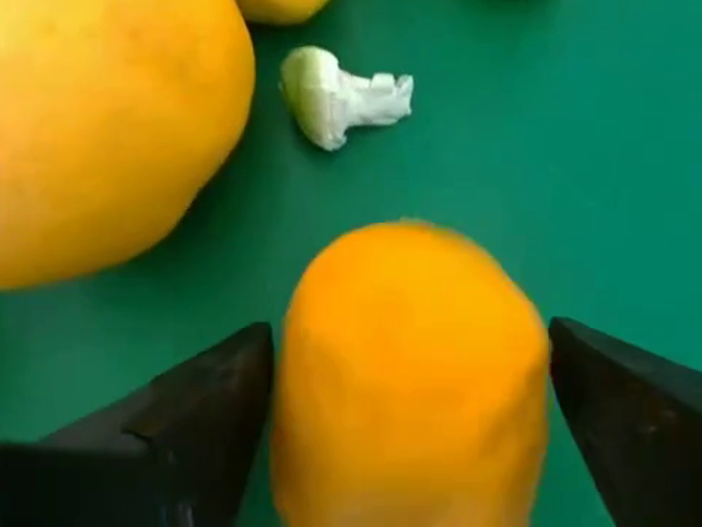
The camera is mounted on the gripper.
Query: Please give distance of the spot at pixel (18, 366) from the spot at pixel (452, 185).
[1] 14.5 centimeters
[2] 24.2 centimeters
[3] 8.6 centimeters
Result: 1
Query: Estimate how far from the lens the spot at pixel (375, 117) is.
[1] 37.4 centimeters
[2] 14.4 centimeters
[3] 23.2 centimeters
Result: 2
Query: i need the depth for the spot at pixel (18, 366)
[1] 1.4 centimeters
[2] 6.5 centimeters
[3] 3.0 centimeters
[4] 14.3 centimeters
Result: 4
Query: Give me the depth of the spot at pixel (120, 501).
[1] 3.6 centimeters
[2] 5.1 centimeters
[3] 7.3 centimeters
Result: 2
